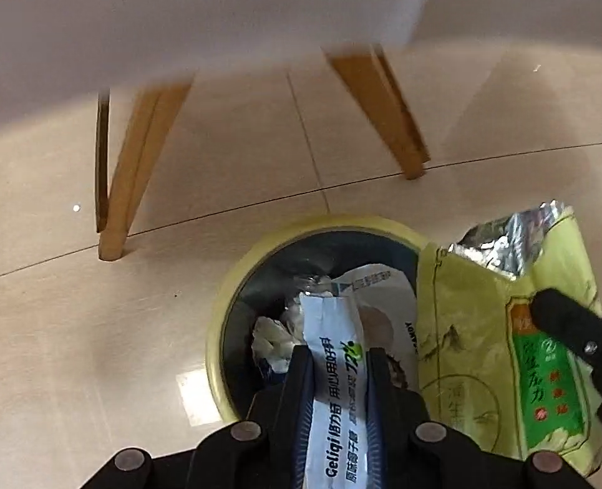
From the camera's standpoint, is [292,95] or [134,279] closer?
[134,279]

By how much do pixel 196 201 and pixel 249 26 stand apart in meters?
0.564

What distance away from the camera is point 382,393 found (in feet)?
0.296

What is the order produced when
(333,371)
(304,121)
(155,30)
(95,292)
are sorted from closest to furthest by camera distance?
1. (155,30)
2. (333,371)
3. (95,292)
4. (304,121)

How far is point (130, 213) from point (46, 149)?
38.8cm

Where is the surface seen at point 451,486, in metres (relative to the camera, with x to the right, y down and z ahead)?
(0.026, 0.043, 0.054)

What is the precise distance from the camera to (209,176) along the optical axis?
63.1cm

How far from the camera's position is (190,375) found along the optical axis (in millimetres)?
542

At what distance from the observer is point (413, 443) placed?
0.229 ft

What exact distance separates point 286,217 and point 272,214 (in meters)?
0.023

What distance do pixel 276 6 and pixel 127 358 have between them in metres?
0.586

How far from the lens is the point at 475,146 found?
26.44 inches

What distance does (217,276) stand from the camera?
1.918 ft

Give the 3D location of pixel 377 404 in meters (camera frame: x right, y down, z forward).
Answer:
(0.018, 0.039, 0.087)

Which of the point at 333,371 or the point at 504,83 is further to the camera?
the point at 504,83

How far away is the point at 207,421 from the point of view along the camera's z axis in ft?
1.717

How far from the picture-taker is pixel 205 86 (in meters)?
0.688

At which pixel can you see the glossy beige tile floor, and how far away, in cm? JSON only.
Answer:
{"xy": [38, 311], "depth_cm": 54.9}
